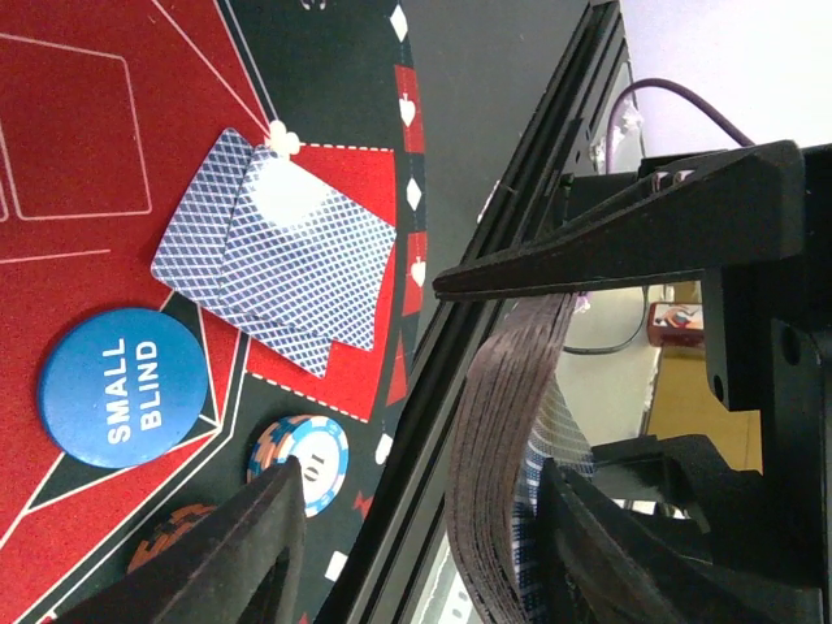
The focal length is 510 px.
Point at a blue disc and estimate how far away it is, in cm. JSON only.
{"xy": [122, 389], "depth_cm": 15.1}
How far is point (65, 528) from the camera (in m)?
0.144
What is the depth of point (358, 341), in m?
0.232
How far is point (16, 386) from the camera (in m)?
0.132
